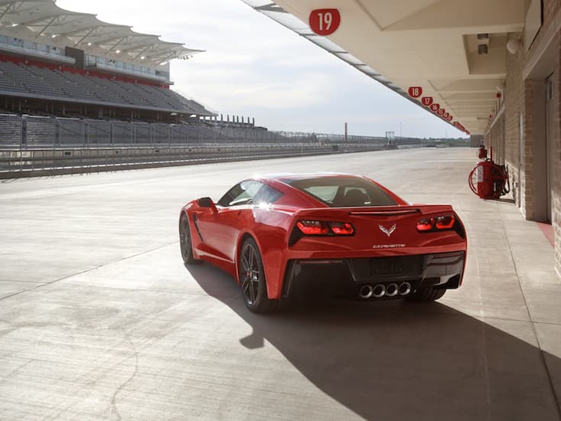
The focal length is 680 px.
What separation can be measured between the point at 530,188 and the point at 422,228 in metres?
8.33

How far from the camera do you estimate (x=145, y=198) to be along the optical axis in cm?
1805

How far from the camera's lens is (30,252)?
29.5 feet

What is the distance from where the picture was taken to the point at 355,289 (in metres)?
5.40

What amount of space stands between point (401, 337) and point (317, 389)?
134 centimetres

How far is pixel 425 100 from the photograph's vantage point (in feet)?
130

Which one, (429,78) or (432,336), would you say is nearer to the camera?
(432,336)

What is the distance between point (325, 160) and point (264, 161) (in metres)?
4.64

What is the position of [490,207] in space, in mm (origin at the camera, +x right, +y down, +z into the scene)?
(4846, -79, 15960)

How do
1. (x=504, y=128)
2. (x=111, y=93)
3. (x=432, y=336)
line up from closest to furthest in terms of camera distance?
(x=432, y=336), (x=504, y=128), (x=111, y=93)

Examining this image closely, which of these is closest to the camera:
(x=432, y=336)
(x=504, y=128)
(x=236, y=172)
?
(x=432, y=336)

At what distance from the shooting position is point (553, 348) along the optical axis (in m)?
4.91

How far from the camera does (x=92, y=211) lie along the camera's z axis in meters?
14.7

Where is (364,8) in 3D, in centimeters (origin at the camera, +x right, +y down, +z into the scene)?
(173, -415, 1411)

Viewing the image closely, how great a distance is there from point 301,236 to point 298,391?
5.29 ft

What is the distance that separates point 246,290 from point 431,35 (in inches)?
488

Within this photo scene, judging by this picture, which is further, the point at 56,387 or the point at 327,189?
the point at 327,189

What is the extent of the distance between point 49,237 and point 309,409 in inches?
308

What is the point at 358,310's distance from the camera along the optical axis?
19.8 ft

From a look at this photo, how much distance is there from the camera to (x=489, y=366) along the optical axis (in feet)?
14.7

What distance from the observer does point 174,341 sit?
501 cm

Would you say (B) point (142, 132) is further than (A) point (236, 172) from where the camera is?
Yes

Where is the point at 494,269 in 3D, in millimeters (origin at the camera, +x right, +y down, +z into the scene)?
(2499, 693, 8085)
